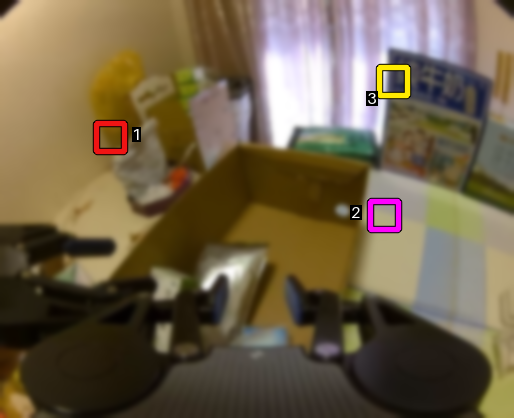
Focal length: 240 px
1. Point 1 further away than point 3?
Yep.
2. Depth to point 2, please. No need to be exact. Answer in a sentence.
Its depth is about 40 cm.
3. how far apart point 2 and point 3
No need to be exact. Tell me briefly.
About 27 cm, straight-line.
